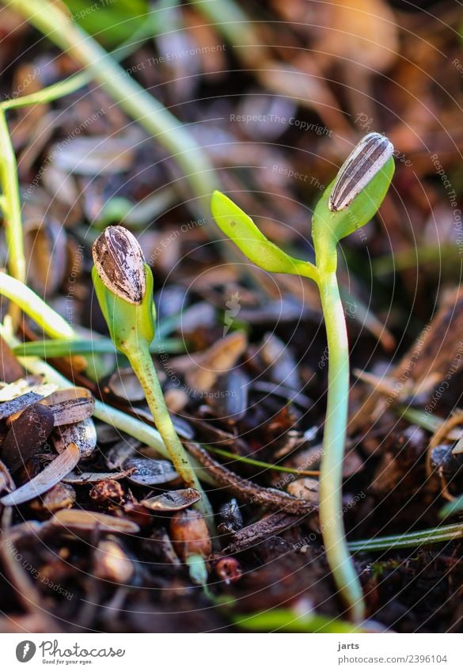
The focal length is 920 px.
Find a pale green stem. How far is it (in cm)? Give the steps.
Location: (335, 430)
Endpoints: (329, 244), (358, 620)
Size in the image = √((358 - 329)² + (620 - 244)²) = 377 px
Physical size ≈ 5.0 cm
Distance = focal length × physical size / size in the image = 920 × 5.0 / 377 = 12.2 cm
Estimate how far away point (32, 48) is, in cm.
19.2
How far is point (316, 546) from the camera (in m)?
0.13
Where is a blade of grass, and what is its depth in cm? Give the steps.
Location: (87, 347)
Endpoints: (13, 349), (184, 344)
Size in the image = √((184 - 13)² + (349 - 344)²) = 171 px
Physical size ≈ 2.6 cm
Distance = focal length × physical size / size in the image = 920 × 2.6 / 171 = 14.0 cm
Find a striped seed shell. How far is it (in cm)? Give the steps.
Location: (120, 263)
Endpoints: (107, 227), (136, 304)
Size in the image = √((136 - 107)² + (304 - 227)²) = 82 px
Physical size ≈ 1.1 cm
Distance = focal length × physical size / size in the image = 920 × 1.1 / 82 = 12.3 cm
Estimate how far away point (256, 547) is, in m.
0.13
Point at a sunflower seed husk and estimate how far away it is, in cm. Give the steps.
Location: (92, 522)
Endpoints: (51, 518), (139, 528)
Size in the image = √((139 - 51)² + (528 - 518)²) = 89 px
Physical size ≈ 1.2 cm
Distance = focal length × physical size / size in the image = 920 × 1.2 / 89 = 12.4 cm
